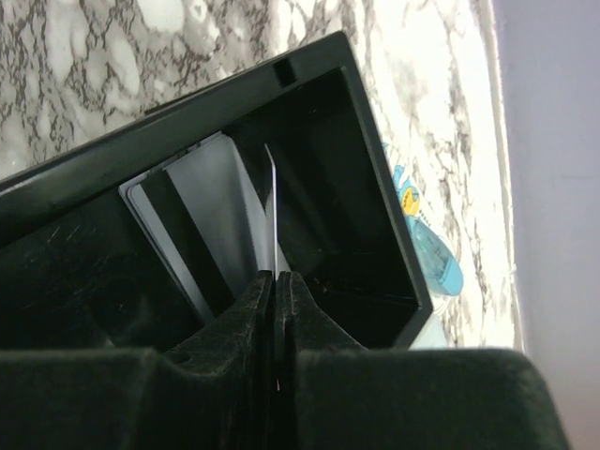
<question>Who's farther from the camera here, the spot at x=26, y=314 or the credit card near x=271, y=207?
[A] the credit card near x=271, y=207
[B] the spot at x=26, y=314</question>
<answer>[A]</answer>
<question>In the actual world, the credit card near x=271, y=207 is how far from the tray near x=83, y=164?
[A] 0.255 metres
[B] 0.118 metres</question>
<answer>[B]</answer>
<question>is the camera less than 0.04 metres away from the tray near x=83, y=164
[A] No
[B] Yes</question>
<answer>[A]</answer>
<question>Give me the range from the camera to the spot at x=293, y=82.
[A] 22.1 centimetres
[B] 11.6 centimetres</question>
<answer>[B]</answer>
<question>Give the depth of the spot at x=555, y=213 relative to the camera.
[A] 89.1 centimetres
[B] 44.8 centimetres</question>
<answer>[B]</answer>
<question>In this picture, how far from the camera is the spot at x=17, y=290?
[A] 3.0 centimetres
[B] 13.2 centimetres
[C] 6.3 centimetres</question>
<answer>[B]</answer>
